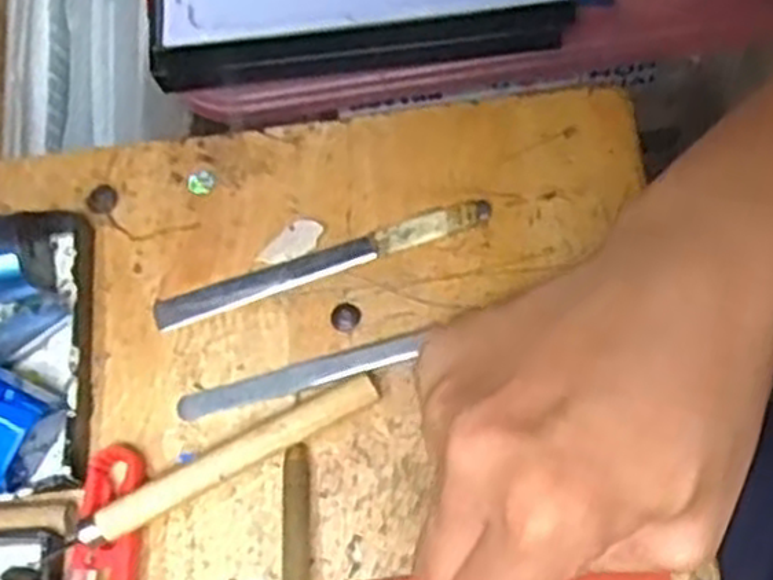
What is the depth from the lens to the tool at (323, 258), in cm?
35.8
